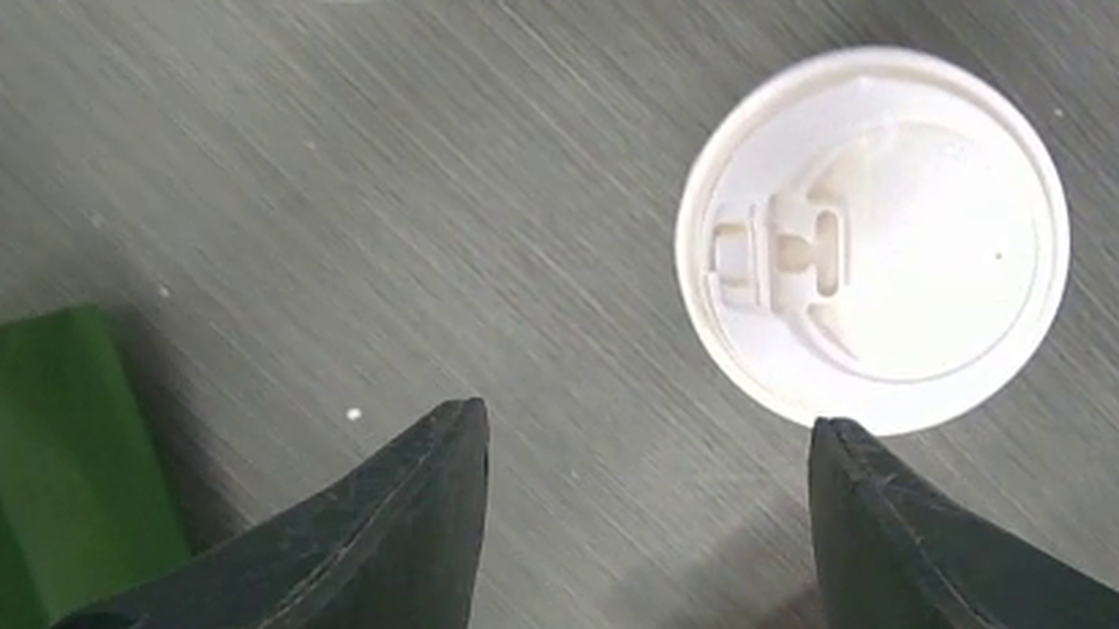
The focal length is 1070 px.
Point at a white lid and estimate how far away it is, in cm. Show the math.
Pixel: (872, 224)
Endpoints: (735, 381), (1011, 106)
Apparent size = sqrt((1011 - 735)**2 + (381 - 106)**2) = 390 px
Physical size ~ 8.7 cm
Depth = focal length * physical size / apparent size = 1070 * 8.7 / 390 = 23.9 cm
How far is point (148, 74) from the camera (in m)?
0.364
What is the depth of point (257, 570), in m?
0.086
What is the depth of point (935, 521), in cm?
10.0
